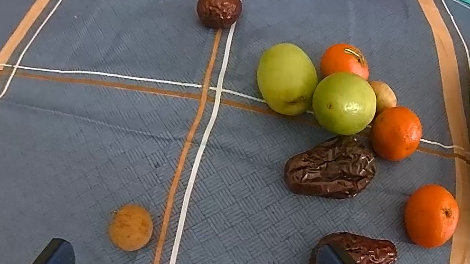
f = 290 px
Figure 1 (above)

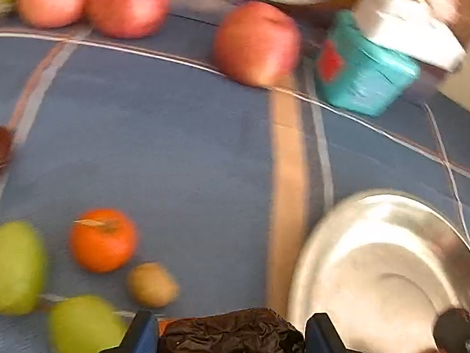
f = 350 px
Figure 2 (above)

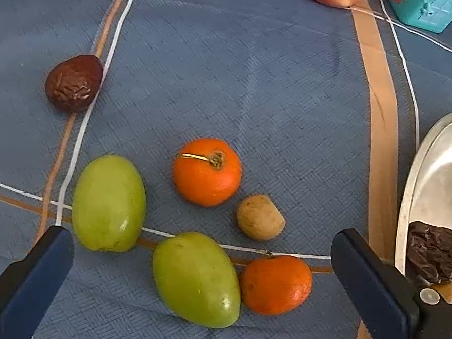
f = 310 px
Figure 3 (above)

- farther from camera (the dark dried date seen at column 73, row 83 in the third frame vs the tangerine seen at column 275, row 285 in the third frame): dark dried date
